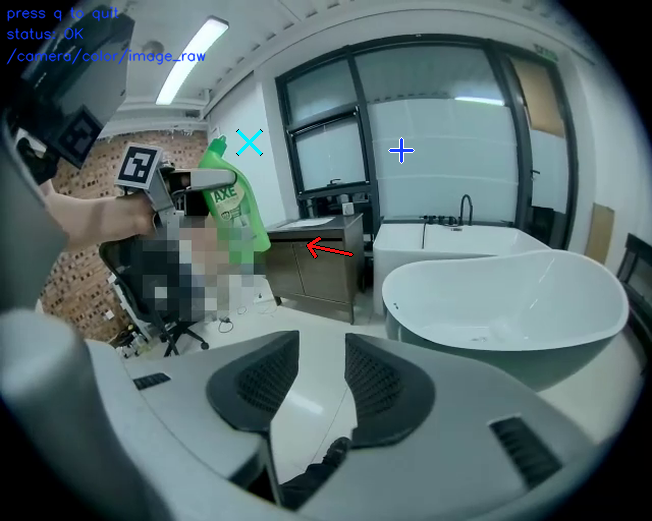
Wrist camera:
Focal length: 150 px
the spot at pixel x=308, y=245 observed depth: 0.94m.
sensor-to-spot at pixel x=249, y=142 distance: 1.43m.
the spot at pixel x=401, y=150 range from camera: 1.18m.
